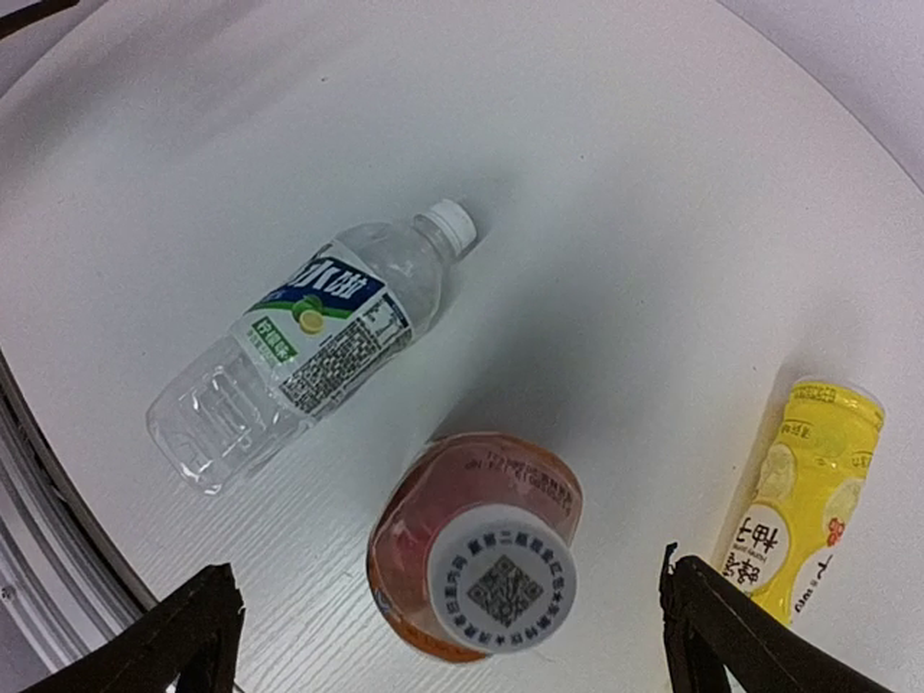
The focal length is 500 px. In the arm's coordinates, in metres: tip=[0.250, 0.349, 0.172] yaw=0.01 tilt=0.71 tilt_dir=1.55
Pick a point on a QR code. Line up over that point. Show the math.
QR code: at (514, 592)
Spot straight below the gripper: (442, 519)
Gap right in the image ≈ 0.014 m
Gap up in the image ≈ -0.001 m
Image right, in the arm's axes = (cos(yaw), sin(yaw)) = (cos(0.01), sin(0.01)) = (1.000, 0.010)
Image up, in the arm's axes = (-sin(yaw), cos(yaw)) = (-0.010, 1.000)
Move = gap right * image right + gap up * image up = 0.014 * (1.000, 0.010) + (-0.001) * (-0.010, 1.000) = (0.014, -0.001) m
New position = tip + move = (0.250, 0.349) + (0.014, -0.001) = (0.264, 0.348) m
Length of the move = sqrt(0.014^2 + (-0.001)^2) = 0.014 m
Lined up already (within 0.02 m)? 0.014 < 0.02, so yes
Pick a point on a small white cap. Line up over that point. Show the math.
Small white cap: at (448, 212)
Spot straight below the gripper: (442, 519)
Gap right in the image ≈ 0.005 m
Gap up in the image ≈ 0.161 m
Image right, in the arm's axes = (cos(yaw), sin(yaw)) = (cos(0.01), sin(0.01)) = (1.000, 0.010)
Image up, in the arm's axes = (-sin(yaw), cos(yaw)) = (-0.010, 1.000)
Move = gap right * image right + gap up * image up = 0.005 * (1.000, 0.010) + 0.161 * (-0.010, 1.000) = (0.003, 0.161) m
New position = tip + move = (0.250, 0.349) + (0.003, 0.161) = (0.253, 0.510) m
Length of the move = sqrt(0.003^2 + 0.161^2) = 0.161 m
Lined up already (within 0.02 m)? 0.161 >= 0.02, so no
